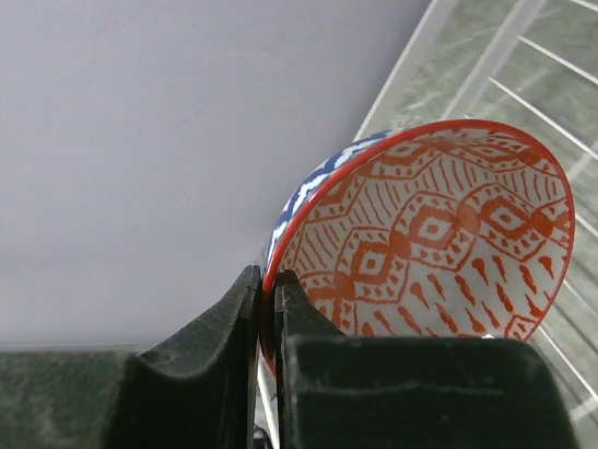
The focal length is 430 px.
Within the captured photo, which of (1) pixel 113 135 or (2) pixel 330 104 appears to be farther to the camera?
(2) pixel 330 104

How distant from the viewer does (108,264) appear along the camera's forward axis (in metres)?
0.545

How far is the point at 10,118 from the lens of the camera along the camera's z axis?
0.377 metres

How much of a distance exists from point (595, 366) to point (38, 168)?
0.480m

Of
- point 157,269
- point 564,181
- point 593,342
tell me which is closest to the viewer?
point 564,181

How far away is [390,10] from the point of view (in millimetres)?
403

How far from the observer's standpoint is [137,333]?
2.218 feet

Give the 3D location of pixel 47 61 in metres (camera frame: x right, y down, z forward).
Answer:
(-0.211, -0.136, 0.351)

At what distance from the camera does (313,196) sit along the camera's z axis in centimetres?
12.0

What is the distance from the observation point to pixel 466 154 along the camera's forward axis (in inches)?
6.21

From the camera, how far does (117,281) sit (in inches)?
22.61

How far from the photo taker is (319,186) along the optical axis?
0.401 ft

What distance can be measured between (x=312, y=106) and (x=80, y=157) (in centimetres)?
24.3

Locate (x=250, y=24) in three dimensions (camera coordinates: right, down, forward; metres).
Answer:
(-0.043, -0.176, 0.375)

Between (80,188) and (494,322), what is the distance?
0.423 metres

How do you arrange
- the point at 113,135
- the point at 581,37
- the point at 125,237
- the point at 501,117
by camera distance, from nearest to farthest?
the point at 581,37, the point at 501,117, the point at 113,135, the point at 125,237

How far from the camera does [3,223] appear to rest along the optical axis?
45.7 centimetres

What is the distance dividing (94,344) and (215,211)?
1.081 ft

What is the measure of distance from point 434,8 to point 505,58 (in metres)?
0.112

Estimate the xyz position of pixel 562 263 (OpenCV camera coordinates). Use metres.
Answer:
(0.099, 0.015, 0.164)

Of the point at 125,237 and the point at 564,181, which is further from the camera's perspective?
the point at 125,237

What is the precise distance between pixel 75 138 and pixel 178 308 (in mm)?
327

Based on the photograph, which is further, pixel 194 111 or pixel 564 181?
pixel 194 111
